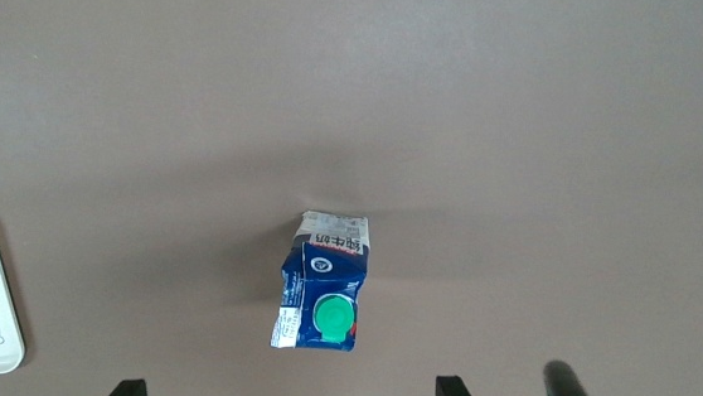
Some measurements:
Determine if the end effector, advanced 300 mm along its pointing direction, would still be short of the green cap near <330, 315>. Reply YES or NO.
NO.
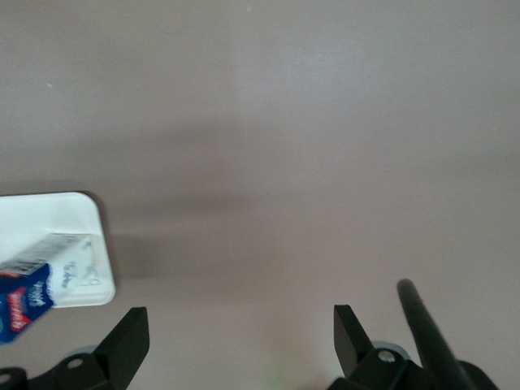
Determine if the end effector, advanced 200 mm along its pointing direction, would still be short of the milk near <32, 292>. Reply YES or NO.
YES.
